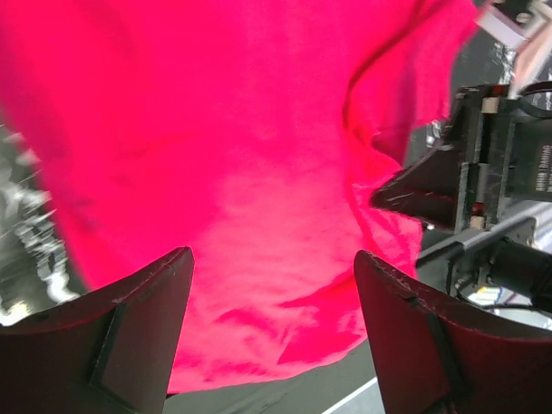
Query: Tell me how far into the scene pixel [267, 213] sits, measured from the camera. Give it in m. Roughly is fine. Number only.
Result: 0.26
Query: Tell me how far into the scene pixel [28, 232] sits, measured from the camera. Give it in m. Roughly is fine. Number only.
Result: 0.19
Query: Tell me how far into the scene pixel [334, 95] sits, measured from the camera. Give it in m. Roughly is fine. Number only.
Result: 0.27
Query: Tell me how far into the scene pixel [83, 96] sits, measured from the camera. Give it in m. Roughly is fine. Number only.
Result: 0.19
